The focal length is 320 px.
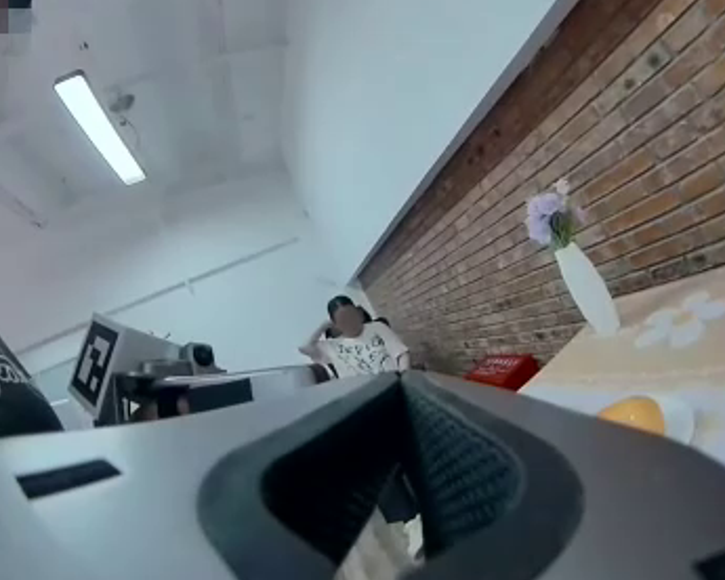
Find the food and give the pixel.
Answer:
[633,412]

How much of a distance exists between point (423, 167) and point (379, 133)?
34.4 centimetres

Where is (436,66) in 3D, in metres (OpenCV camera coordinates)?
(0.234, -0.731, 0.856)

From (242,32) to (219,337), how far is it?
261.9cm

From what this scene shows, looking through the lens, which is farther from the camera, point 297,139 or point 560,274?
point 297,139

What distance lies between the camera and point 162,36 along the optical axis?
5.004 ft

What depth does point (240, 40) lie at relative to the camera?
178.0 centimetres

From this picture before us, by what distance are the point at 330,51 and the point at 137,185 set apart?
2.654 m

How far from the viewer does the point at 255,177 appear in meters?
3.371

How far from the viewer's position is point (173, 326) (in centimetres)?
295.8

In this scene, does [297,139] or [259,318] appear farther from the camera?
[259,318]

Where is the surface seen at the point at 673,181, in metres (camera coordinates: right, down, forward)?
(0.741, -0.220, 0.520)

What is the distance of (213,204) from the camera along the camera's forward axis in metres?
3.235

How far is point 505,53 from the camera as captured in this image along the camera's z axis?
62.4 centimetres

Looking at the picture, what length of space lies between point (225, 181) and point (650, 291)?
3.748 metres

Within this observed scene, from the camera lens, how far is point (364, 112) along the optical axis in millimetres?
1406

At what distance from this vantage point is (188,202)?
3189 mm
